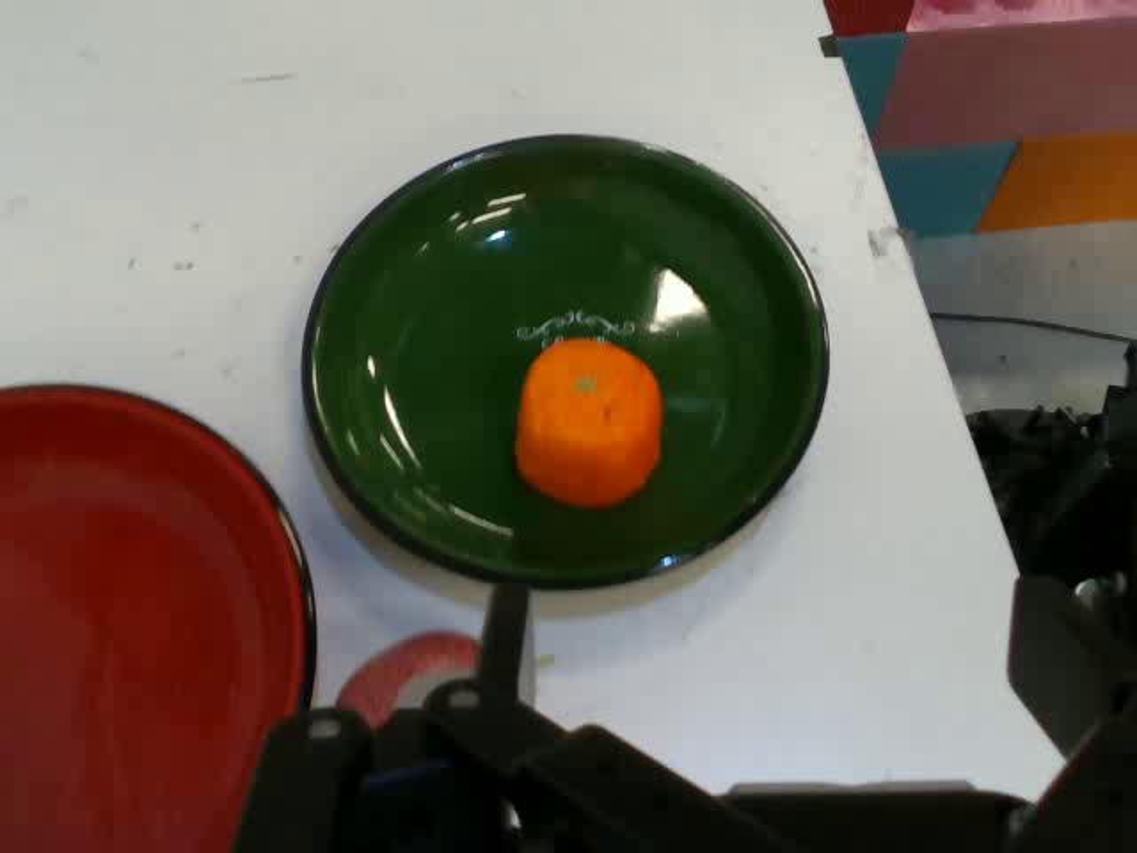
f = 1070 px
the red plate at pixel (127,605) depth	43.5 centimeters
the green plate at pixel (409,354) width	21.9 centimeters
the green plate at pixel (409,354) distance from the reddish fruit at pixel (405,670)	16.5 centimeters
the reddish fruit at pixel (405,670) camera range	37.2 centimeters
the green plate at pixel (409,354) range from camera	48.8 centimeters
